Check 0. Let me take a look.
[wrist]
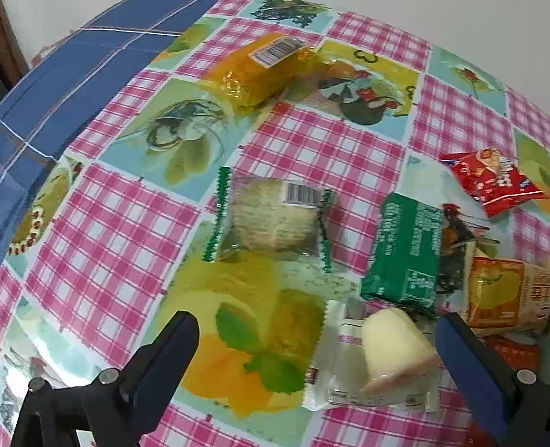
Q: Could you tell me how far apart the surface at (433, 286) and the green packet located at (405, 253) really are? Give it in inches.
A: 1.1 inches.
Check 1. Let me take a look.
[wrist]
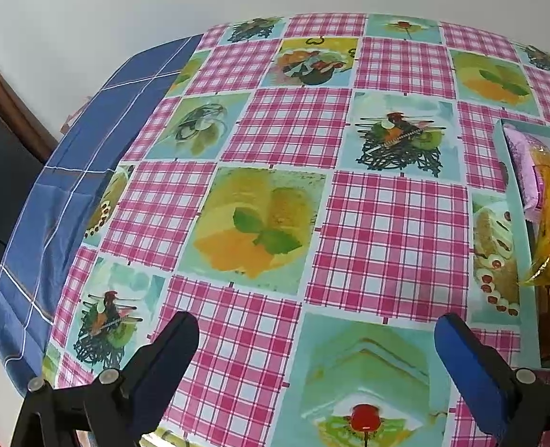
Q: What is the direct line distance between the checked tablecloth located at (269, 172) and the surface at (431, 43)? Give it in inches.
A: 11.9 inches.
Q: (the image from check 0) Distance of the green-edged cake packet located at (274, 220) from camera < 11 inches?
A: Yes.
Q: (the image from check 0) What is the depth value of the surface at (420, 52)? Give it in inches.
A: 11.0 inches.
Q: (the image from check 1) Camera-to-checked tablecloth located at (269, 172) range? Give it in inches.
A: 10.8 inches.
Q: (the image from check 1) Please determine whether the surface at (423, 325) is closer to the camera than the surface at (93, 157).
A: Yes.
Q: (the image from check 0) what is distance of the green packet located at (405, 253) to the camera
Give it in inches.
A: 6.4 inches.
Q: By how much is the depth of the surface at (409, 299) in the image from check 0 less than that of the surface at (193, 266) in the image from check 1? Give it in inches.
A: 3.8 inches.
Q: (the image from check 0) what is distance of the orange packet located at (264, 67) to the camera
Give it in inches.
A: 8.3 inches.
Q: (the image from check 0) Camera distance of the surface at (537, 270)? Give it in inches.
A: 5.5 inches.
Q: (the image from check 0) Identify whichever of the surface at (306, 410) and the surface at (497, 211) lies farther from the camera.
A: The surface at (497, 211).
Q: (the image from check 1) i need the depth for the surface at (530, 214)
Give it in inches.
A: 6.1 inches.
